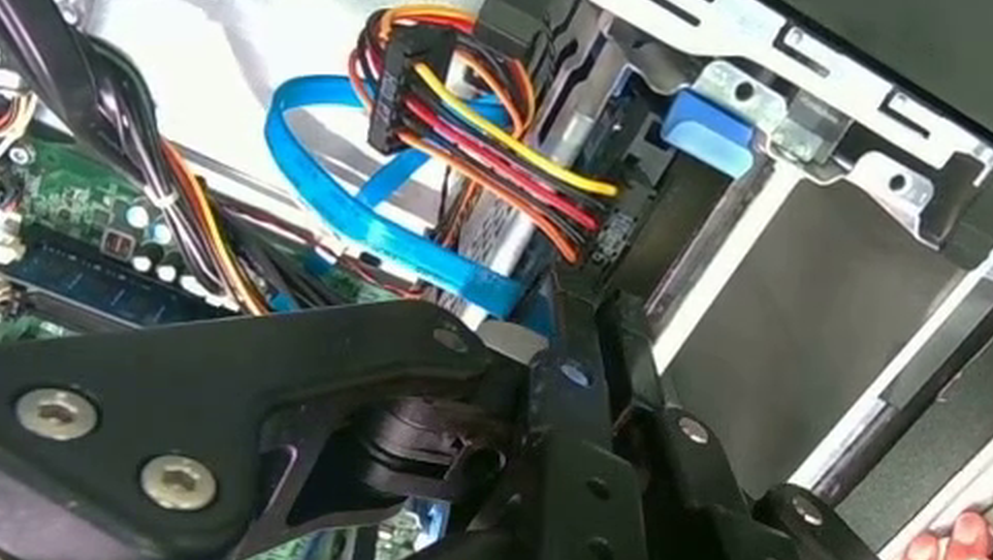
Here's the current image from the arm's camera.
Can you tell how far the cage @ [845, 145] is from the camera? Around 15.3 cm.
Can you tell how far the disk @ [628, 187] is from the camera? Around 15.2 cm.
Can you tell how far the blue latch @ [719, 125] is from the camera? Around 14.5 cm.
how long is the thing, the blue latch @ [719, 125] Around 1.7 cm.
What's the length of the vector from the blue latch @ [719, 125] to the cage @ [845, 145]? Around 2.7 cm.
